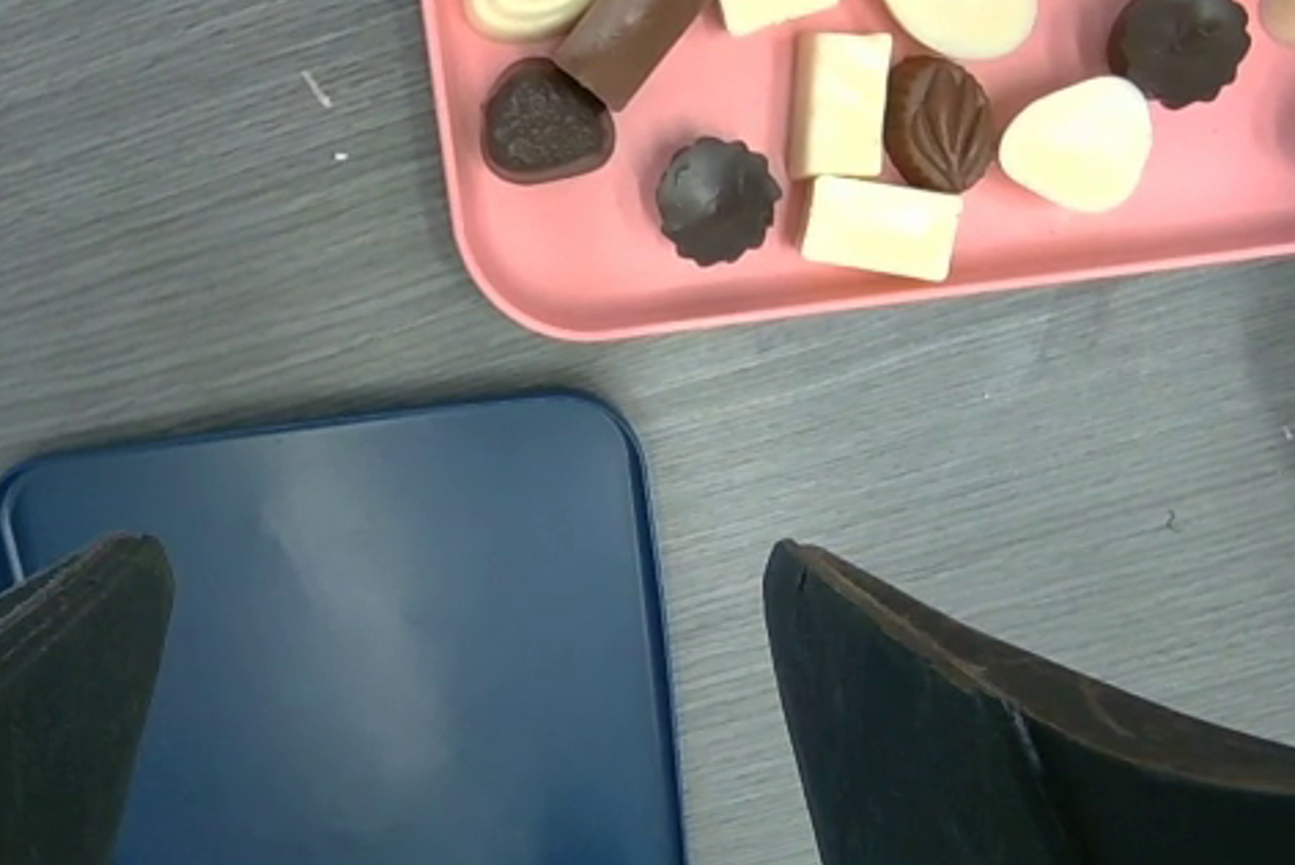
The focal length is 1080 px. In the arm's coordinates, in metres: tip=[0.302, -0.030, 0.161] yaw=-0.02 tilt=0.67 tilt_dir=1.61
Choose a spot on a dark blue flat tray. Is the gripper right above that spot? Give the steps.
Dark blue flat tray: at (349, 696)
Going straight down, the gripper lands at: (494, 382)
Gap right in the image ≈ -0.043 m
Gap up in the image ≈ -0.094 m
Image right, in the arm's axes = (cos(yaw), sin(yaw)) = (cos(-0.02), sin(-0.02)) = (1.000, -0.020)
Image up, in the arm's axes = (-sin(yaw), cos(yaw)) = (0.020, 1.000)
Move = gap right × image right + gap up × image up = -0.043 × (1.000, -0.020) + (-0.094) × (0.020, 1.000) = (-0.045, -0.093) m
New position = tip + move = (0.302, -0.030) + (-0.045, -0.093) = (0.257, -0.123) m
Length of the move = √((-0.045)² + (-0.093)²) = 0.103 m
Lined up (within 0.02 m)? 0.103 ≥ 0.02, so no
